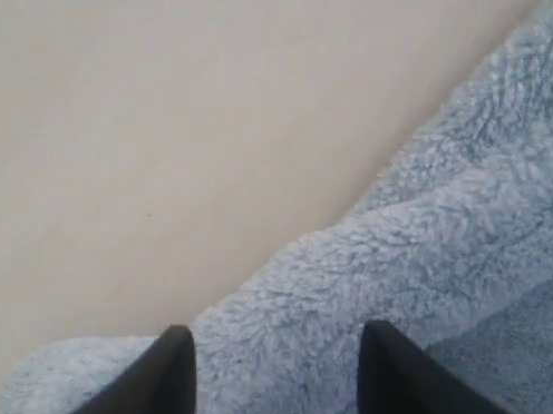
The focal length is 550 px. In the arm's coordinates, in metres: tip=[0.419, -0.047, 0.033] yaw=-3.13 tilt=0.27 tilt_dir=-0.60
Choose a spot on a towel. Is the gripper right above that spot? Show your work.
Towel: pixel (491, 242)
Where the gripper would land: (302, 347)
Offset right in the image ≈ 0.045 m
Offset up in the image ≈ 0.027 m
Image right, in the arm's axes = (cos(yaw), sin(yaw)) = (cos(-3.13), sin(-3.13)) = (-1.000, -0.012)
Image up, in the arm's axes = (-sin(yaw), cos(yaw)) = (0.012, -1.000)
Move = offset right × image right + offset up × image up = 0.045 × (-1.000, -0.012) + 0.027 × (0.012, -1.000) = (-0.045, -0.028) m
New position = tip + move = (0.419, -0.047) + (-0.045, -0.028) = (0.374, -0.075) m
Length of the move = √((-0.045)² + (-0.028)²) = 0.053 m
Lined up (within 0.02 m)? 0.053 ≥ 0.02, so no
